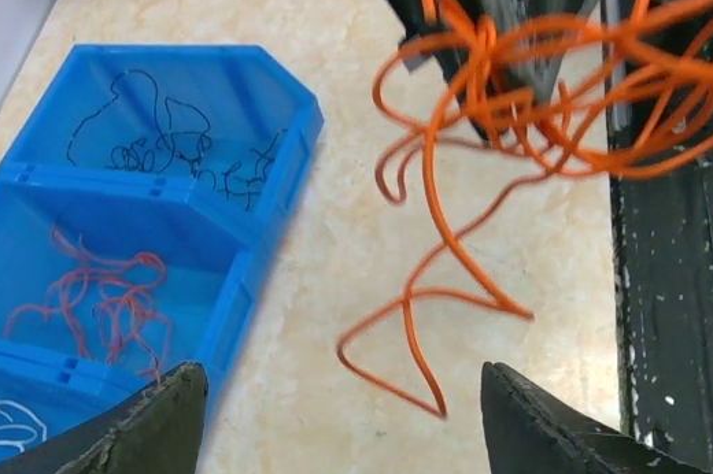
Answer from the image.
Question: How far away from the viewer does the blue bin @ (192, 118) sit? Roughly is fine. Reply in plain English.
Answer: The camera is separated from the blue bin @ (192, 118) by 59 cm.

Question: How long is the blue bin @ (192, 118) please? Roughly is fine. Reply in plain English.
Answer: In the real world, the longest dimension of the blue bin @ (192, 118) is about 25 cm.

